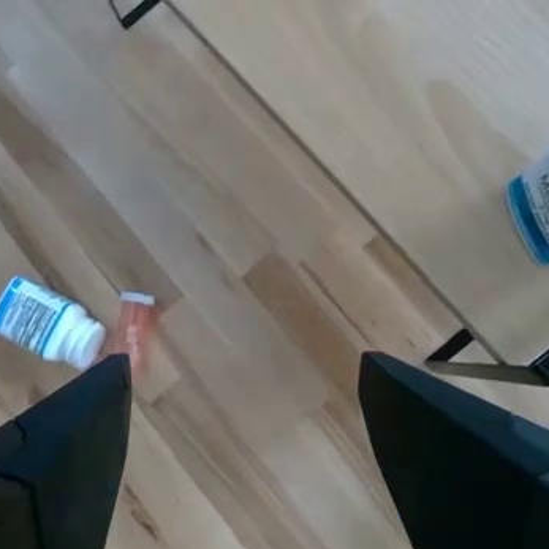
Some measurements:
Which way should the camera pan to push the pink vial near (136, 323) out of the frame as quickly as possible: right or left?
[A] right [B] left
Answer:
[A] right
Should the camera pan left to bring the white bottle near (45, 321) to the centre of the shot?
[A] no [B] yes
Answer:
[B] yes
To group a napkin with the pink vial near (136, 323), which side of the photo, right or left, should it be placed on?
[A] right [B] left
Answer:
[B] left
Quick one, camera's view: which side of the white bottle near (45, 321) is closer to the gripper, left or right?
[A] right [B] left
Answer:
[A] right
